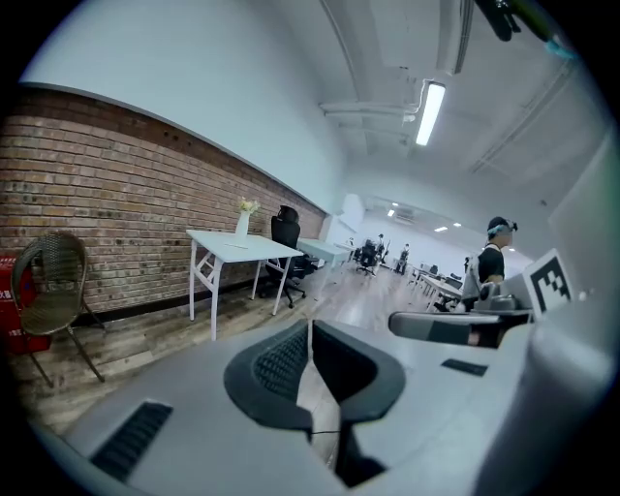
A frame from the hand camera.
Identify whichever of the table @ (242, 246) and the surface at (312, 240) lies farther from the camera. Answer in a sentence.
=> Out of the table @ (242, 246) and the surface at (312, 240), the one further from the camera is the surface at (312, 240).
